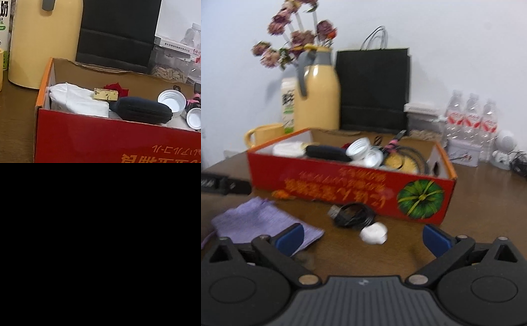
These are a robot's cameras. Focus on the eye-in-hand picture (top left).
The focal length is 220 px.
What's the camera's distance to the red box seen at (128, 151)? Roughly 21.2 centimetres.
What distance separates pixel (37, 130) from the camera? Roughly 19.2 centimetres.
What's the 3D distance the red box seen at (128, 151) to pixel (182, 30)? roughly 57.7 centimetres
